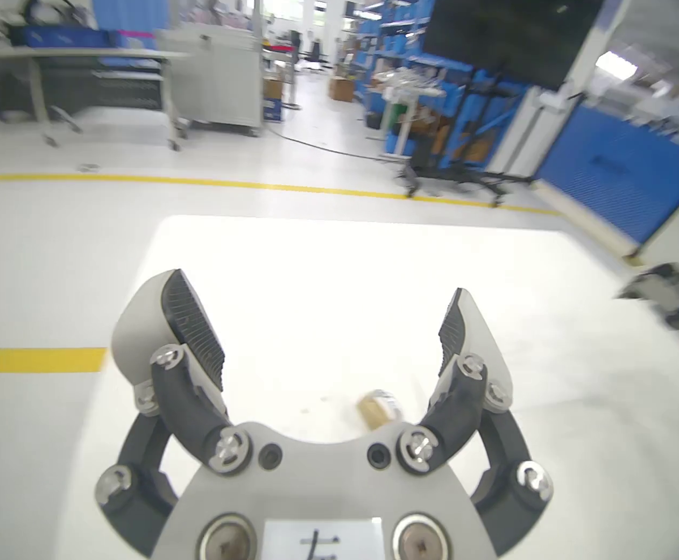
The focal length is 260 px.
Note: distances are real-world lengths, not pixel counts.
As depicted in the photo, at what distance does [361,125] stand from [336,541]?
475.0 centimetres

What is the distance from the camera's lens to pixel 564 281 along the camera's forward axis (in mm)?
532

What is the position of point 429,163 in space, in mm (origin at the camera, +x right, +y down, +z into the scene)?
(894, -1164, 2553)

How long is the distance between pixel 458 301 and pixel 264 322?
258 millimetres

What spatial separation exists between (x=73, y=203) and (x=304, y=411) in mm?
2009

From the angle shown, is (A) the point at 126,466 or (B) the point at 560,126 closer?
(A) the point at 126,466

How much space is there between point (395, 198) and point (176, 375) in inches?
97.09

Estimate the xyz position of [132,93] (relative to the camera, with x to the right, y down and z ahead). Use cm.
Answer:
(-179.0, -161.2, 201.8)

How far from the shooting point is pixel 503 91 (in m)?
2.317

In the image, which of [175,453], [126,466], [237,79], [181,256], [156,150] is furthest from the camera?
[237,79]

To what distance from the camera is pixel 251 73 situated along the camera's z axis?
2457 mm

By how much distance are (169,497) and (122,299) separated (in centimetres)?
133.4

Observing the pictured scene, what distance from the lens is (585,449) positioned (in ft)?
0.952

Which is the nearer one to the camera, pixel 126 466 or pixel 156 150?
pixel 126 466

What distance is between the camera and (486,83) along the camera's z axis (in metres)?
2.279

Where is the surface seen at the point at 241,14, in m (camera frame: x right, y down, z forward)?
(-1.105, -3.010, 2.657)

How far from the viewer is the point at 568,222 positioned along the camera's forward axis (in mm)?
2735

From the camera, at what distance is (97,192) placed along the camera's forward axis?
4.898 feet

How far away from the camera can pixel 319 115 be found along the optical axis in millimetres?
3999

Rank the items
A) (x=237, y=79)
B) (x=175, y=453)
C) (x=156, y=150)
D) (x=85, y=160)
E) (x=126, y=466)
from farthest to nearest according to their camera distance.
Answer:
(x=237, y=79), (x=156, y=150), (x=85, y=160), (x=175, y=453), (x=126, y=466)

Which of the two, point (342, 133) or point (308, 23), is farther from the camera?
point (308, 23)

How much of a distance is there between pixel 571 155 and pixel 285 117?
3.601m

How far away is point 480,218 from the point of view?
2392 millimetres
